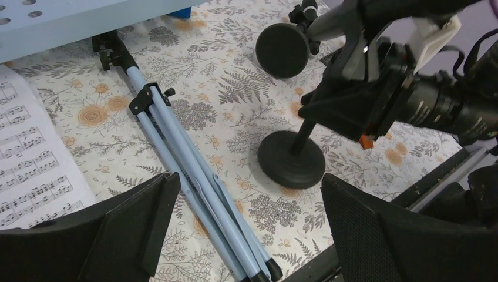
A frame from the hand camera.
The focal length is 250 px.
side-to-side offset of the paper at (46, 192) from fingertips Just about 9.8 inches left.
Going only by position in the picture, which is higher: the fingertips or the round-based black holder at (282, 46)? The round-based black holder at (282, 46) is higher in the picture.
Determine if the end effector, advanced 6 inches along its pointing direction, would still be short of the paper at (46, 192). Nope.
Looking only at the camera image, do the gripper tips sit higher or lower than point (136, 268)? In the camera image, the gripper tips appear higher than point (136, 268).
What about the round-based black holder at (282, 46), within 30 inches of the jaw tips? Yep.
